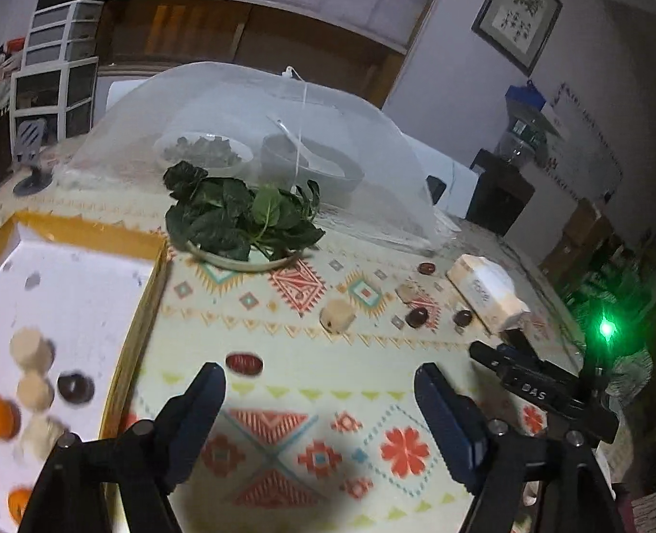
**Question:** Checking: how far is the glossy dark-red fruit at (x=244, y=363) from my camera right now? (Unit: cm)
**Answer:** 22.5

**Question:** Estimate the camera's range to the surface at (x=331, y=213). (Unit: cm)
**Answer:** 47.0

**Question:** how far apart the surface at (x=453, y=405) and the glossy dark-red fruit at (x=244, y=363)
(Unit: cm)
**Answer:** 18.7

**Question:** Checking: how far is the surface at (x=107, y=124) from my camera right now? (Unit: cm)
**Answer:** 33.3

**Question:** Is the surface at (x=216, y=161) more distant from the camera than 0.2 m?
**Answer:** Yes.

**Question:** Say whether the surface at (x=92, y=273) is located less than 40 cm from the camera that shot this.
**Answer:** Yes.

